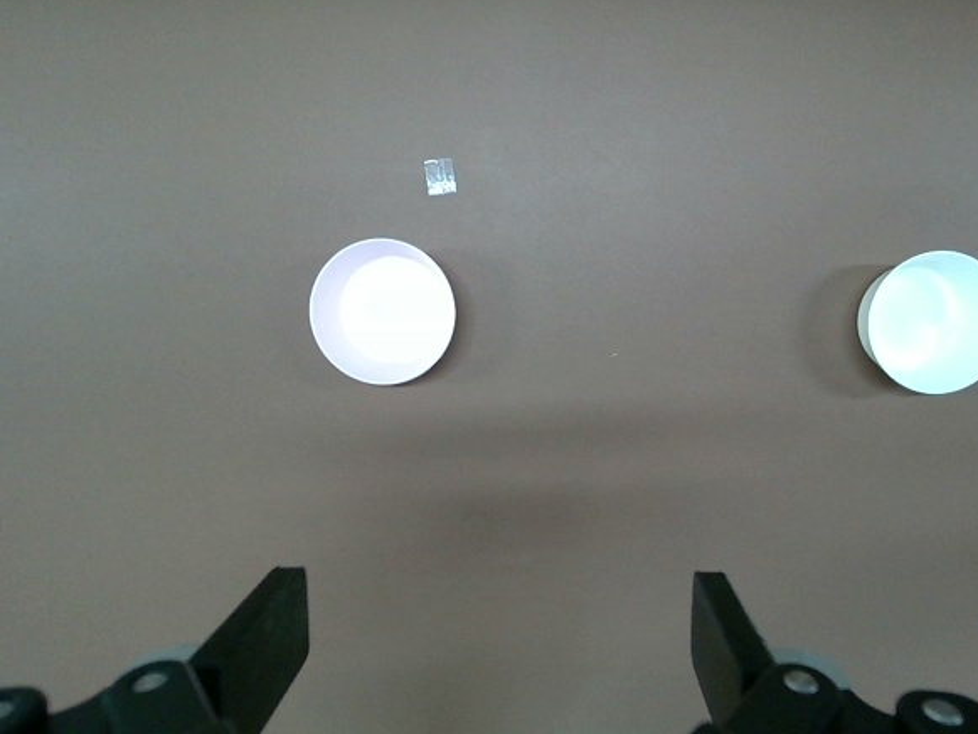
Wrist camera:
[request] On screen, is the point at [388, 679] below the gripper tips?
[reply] yes
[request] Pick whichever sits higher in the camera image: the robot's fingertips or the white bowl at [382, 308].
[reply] the white bowl at [382, 308]
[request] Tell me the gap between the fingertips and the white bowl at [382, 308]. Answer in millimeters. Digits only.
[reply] 438
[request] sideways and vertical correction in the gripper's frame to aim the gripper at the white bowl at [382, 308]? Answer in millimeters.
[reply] left: 132; up: 51
